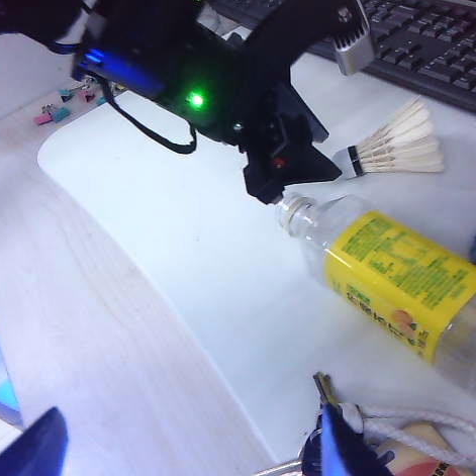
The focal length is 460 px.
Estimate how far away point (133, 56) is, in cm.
24.9
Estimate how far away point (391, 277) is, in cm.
27.1
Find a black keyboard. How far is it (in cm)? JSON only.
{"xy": [463, 56], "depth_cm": 44.2}
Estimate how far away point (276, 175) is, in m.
0.29
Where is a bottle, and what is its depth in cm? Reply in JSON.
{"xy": [454, 313], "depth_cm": 24.8}
